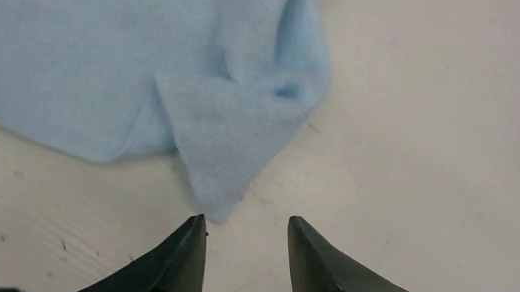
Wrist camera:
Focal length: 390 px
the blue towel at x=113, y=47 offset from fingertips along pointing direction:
4.6 inches
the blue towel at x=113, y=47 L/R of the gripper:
Left
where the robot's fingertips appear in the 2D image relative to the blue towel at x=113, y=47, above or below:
Below
